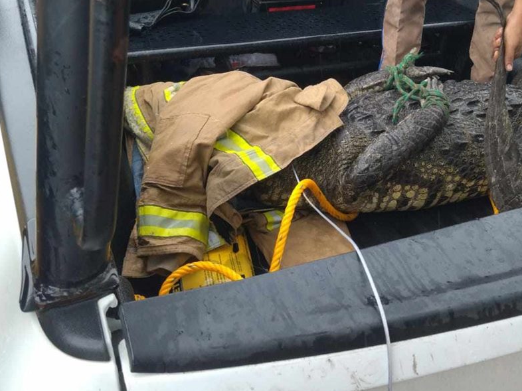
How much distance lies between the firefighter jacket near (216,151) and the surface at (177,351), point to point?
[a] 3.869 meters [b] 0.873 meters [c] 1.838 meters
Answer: b
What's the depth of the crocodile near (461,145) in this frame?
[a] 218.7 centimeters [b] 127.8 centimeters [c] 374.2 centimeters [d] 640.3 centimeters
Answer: a
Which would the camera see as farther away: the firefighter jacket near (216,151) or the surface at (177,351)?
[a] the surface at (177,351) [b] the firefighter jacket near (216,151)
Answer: b
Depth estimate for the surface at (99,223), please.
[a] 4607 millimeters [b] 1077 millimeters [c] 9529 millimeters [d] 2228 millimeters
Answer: b
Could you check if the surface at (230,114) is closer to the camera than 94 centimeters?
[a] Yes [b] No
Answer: b
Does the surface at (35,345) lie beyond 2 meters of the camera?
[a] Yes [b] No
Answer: b
